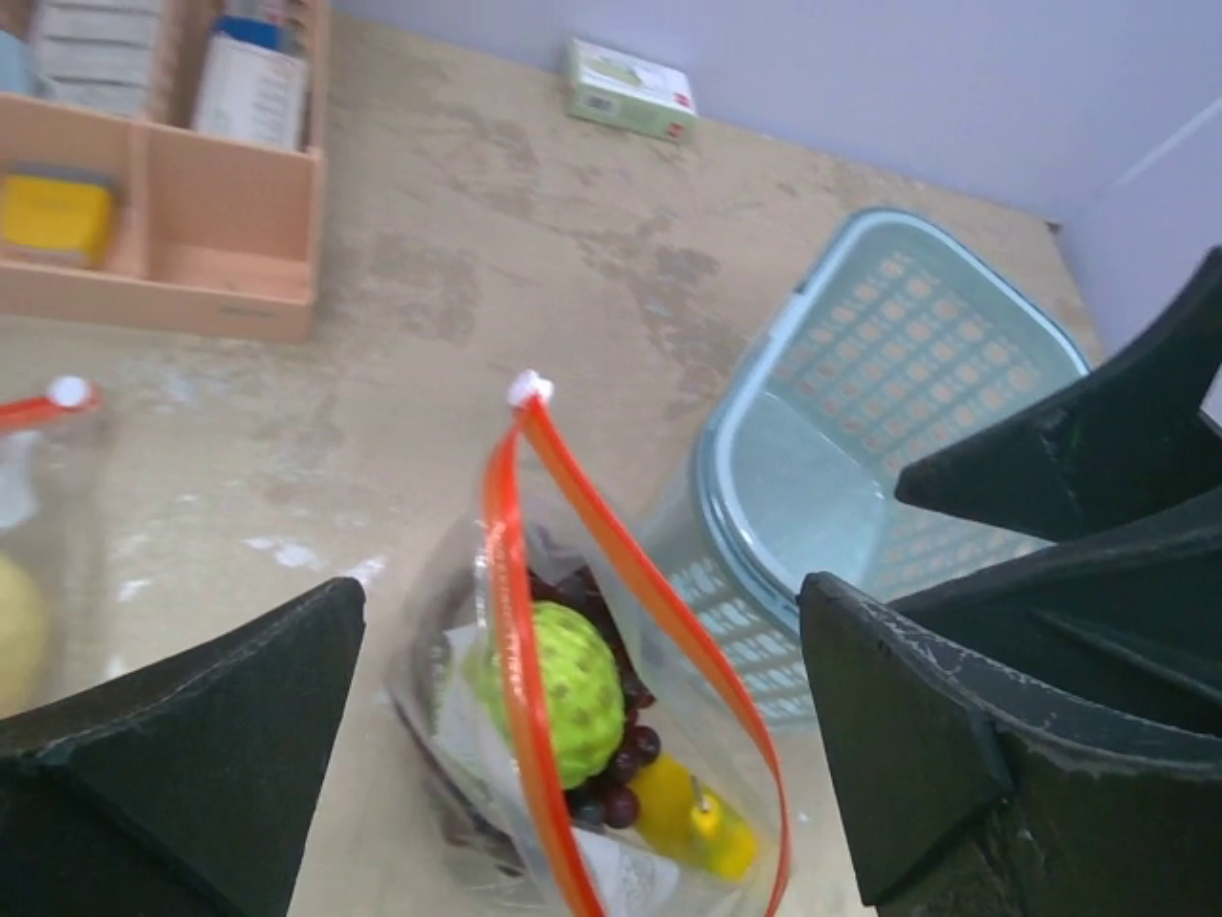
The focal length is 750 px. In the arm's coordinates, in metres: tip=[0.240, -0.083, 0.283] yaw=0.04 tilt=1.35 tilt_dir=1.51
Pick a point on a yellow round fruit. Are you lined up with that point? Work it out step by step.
Yellow round fruit: pixel (23, 606)
Spot straight below the gripper: (384, 759)
Offset right in the picture: about -0.152 m
Offset up in the picture: about 0.043 m
Picture right, in the arm's axes = (cos(yaw), sin(yaw)) = (cos(0.04), sin(0.04)) = (0.999, 0.040)
Picture up, in the arm's axes = (-sin(yaw), cos(yaw)) = (-0.040, 0.999)
Move = offset right * picture right + offset up * picture up = -0.152 * (0.999, 0.040) + 0.043 * (-0.040, 0.999) = (-0.154, 0.037) m
Target = tip + move = (0.240, -0.083) + (-0.154, 0.037) = (0.086, -0.046) m
Length of the move = sqrt((-0.154)^2 + 0.037^2) = 0.158 m
Lined up (within 0.02 m)? 0.158 >= 0.02, so no
